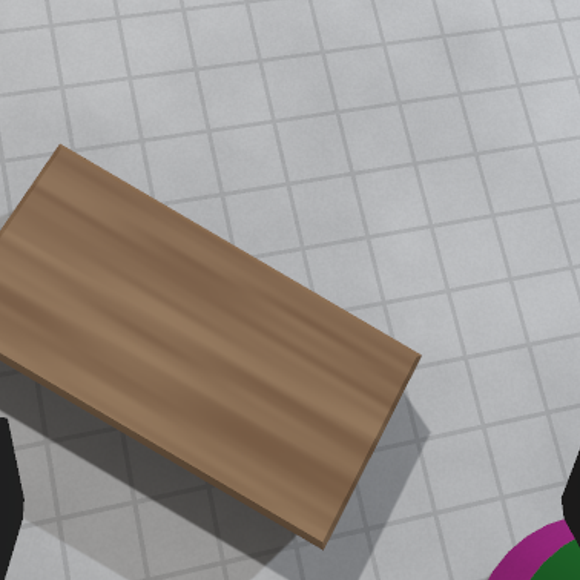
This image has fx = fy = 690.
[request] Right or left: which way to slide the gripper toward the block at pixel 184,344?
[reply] left
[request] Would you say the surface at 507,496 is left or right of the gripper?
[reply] right
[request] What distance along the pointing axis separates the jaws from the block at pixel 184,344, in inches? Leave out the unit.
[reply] 2.2
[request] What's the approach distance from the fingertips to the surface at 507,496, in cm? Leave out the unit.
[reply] 5.7
